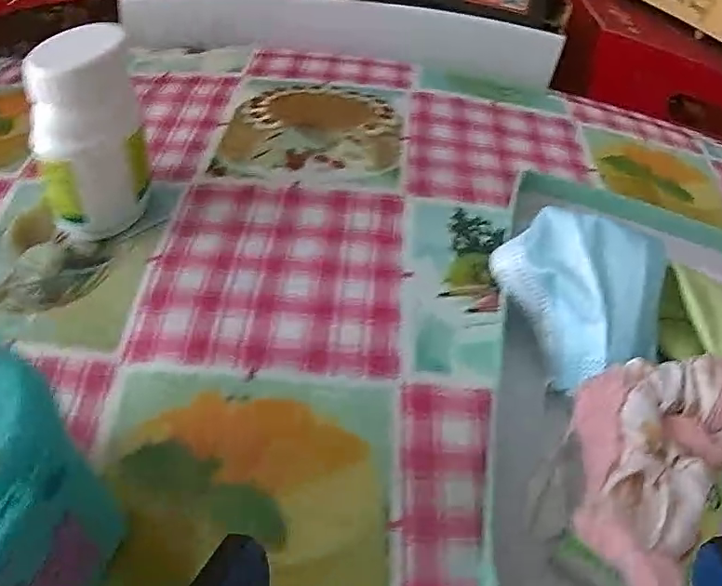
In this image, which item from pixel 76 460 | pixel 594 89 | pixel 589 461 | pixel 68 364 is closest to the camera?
pixel 76 460

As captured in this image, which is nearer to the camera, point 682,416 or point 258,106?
point 682,416

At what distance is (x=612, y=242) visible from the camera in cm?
21.4

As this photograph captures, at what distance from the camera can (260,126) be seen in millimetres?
357

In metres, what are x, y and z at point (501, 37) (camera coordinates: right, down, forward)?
(0.111, -0.230, 0.460)

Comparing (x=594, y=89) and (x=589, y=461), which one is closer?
(x=589, y=461)

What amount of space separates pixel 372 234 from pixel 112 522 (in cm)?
18.6

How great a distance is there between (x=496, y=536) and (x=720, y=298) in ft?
0.482

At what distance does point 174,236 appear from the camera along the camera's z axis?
11.28 inches

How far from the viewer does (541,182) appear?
29.4 centimetres

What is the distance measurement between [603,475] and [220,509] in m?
0.133

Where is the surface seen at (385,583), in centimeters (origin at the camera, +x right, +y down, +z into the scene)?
(0.6, 9.8, 17.7)

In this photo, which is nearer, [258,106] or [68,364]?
[68,364]

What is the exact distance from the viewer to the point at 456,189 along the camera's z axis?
1.073 ft

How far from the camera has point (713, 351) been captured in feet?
0.645

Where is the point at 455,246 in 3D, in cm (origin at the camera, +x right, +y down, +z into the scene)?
(4.9, -2.5, 29.5)

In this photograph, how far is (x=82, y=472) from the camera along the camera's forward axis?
14.6 cm

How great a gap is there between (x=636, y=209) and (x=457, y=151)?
12.0 centimetres

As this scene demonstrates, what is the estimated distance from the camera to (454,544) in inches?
7.35

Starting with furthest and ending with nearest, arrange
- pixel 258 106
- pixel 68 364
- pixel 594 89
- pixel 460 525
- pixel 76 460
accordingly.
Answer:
pixel 594 89 → pixel 258 106 → pixel 68 364 → pixel 460 525 → pixel 76 460

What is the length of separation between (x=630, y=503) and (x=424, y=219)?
0.194m

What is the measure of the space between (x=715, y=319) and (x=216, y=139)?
0.976 feet

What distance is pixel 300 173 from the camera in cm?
32.6
